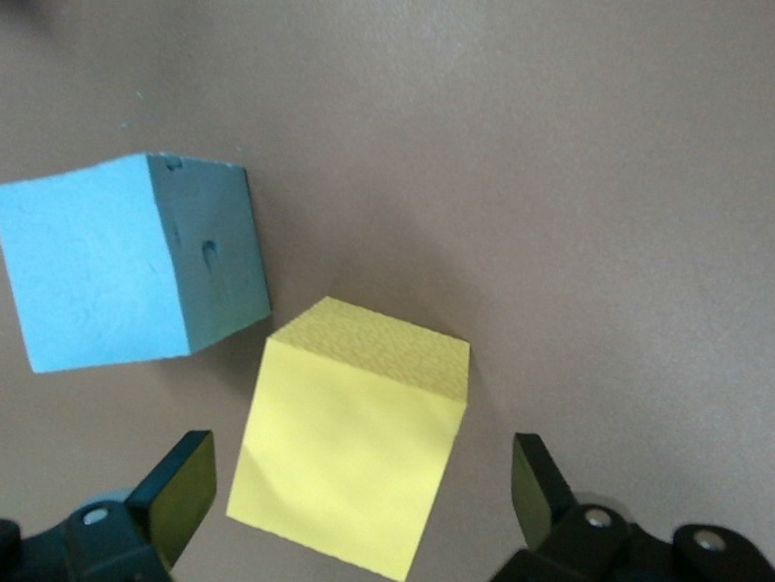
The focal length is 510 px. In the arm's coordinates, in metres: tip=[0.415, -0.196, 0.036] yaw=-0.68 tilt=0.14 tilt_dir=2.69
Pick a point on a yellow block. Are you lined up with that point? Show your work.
Yellow block: pixel (352, 458)
Going straight down, the gripper lands at: (363, 465)
Gap right in the image ~ 0.001 m
Gap up in the image ~ 0.012 m
Image right, in the arm's axes = (cos(yaw), sin(yaw)) = (cos(-0.68), sin(-0.68)) = (0.778, -0.629)
Image up, in the arm's axes = (-sin(yaw), cos(yaw)) = (0.629, 0.778)
Move = gap right * image right + gap up * image up = 0.001 * (0.778, -0.629) + 0.012 * (0.629, 0.778) = (0.008, 0.009) m
Goal = tip + move = (0.415, -0.196) + (0.008, 0.009) = (0.423, -0.187) m
Distance to move = sqrt(0.008**2 + 0.009**2) = 0.012 m
Lined up (within 0.02 m)? 0.012 < 0.02, so yes
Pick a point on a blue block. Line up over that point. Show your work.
Blue block: pixel (124, 262)
Going straight down, the gripper lands at: (363, 465)
Gap right in the image ~ -0.068 m
Gap up in the image ~ 0.068 m
Image right, in the arm's axes = (cos(yaw), sin(yaw)) = (cos(-0.68), sin(-0.68)) = (0.778, -0.629)
Image up, in the arm's axes = (-sin(yaw), cos(yaw)) = (0.629, 0.778)
Move = gap right * image right + gap up * image up = -0.068 * (0.778, -0.629) + 0.068 * (0.629, 0.778) = (-0.010, 0.096) m
Goal = tip + move = (0.415, -0.196) + (-0.010, 0.096) = (0.405, -0.100) m
Distance to move = sqrt((-0.010)**2 + 0.096**2) = 0.097 m
Lined up already (within 0.02 m)? 0.097 >= 0.02, so no
